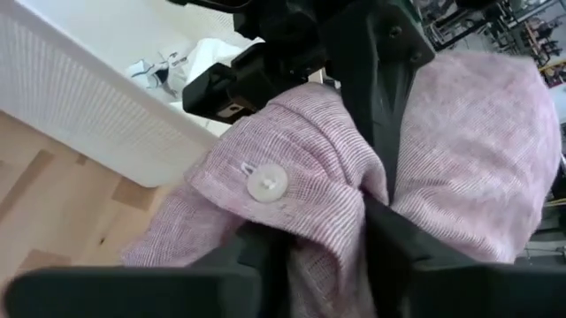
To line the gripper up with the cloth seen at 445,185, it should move 5 centimetres to the right and 1 centimetre up.
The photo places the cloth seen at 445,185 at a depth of 11 centimetres.
